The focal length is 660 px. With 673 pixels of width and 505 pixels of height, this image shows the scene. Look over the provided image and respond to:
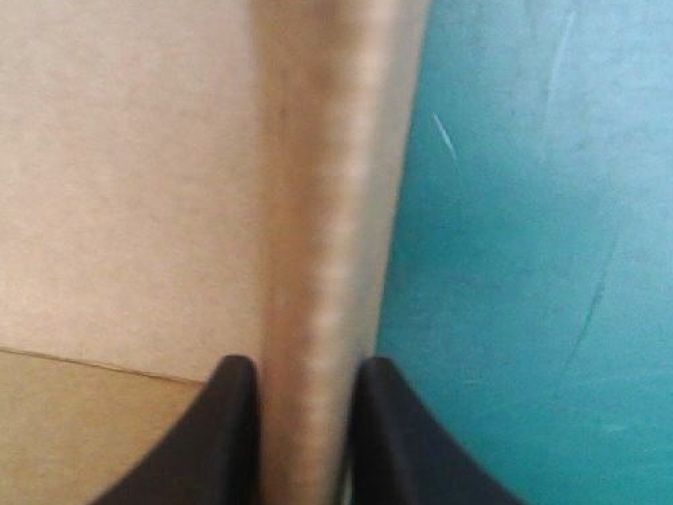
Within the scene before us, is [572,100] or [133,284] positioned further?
[133,284]

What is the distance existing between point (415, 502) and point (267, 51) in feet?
0.374

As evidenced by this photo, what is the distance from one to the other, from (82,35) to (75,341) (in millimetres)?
87

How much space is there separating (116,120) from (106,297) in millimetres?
51

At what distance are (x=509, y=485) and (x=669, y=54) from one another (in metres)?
0.117

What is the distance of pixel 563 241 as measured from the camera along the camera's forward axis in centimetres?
16.5

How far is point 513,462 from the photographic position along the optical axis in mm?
186

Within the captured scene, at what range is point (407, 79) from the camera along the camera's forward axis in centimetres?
15.7

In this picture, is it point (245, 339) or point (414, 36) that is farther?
point (245, 339)

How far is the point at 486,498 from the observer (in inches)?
3.08

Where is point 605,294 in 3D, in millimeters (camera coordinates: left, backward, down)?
(-65, -168, 10)

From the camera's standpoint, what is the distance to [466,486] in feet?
0.265

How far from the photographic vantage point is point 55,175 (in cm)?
17.7

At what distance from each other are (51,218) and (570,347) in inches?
5.61

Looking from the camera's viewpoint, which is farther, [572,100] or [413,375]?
[413,375]

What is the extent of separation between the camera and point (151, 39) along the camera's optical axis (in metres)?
0.162

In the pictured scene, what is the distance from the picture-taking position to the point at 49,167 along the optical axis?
177 mm

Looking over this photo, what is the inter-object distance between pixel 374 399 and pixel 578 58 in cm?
9.4

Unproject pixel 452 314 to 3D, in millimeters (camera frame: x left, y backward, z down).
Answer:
(-30, -175, 16)

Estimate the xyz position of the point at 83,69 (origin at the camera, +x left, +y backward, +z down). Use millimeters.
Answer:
(65, -167, -47)

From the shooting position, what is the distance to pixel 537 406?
0.180 m
